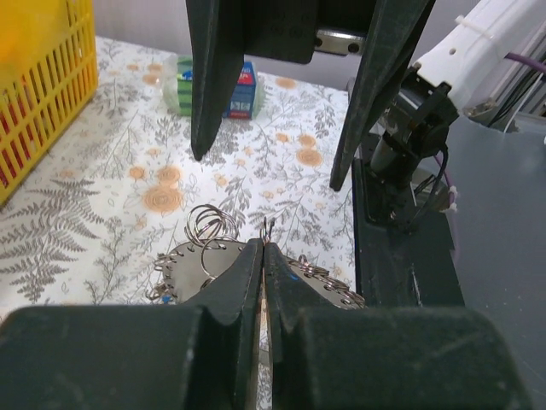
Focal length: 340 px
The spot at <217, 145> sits 48 cm from the camera.
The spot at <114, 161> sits 43 cm from the camera.
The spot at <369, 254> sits 39 cm from the camera.
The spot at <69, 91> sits 43 cm from the camera.
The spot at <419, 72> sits 38 cm from the camera.
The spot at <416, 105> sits 37 cm from the camera.
